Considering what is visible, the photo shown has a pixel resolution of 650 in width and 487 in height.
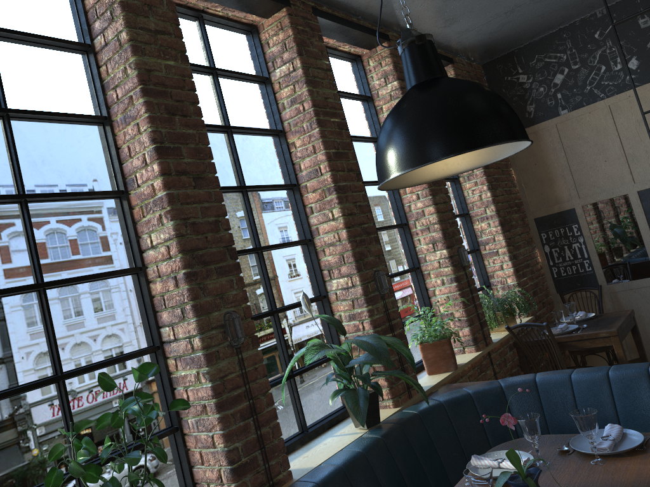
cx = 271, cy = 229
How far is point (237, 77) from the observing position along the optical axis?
3.25m

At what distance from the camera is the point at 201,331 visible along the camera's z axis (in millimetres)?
2212

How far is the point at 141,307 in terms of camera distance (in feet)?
7.81

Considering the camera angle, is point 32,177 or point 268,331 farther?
point 268,331

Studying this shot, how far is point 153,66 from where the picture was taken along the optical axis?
7.84 feet

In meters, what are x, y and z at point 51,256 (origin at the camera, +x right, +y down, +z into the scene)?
(-0.84, 0.11, 2.14)

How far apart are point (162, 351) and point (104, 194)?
2.30ft

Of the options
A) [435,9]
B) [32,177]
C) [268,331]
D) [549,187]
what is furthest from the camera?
[549,187]

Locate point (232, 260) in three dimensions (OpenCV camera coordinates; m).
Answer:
(-0.17, 0.14, 2.44)

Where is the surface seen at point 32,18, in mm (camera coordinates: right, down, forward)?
(-1009, -887, 2355)

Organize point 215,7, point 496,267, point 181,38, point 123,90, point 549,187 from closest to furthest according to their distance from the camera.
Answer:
point 123,90 → point 181,38 → point 215,7 → point 496,267 → point 549,187

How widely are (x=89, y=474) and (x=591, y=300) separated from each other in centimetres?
503

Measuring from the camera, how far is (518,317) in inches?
195

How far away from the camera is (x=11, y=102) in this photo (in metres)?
2.19

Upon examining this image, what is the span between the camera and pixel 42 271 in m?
2.10

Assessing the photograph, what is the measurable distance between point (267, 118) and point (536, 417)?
2.11 metres

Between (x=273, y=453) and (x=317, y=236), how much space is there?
134 cm

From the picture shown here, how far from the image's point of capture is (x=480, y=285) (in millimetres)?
5037

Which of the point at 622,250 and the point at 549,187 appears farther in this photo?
the point at 549,187

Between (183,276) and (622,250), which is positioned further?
(622,250)

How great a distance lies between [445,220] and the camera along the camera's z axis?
4163 millimetres

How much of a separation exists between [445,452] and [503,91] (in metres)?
4.06

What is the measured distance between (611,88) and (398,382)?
3.71 m
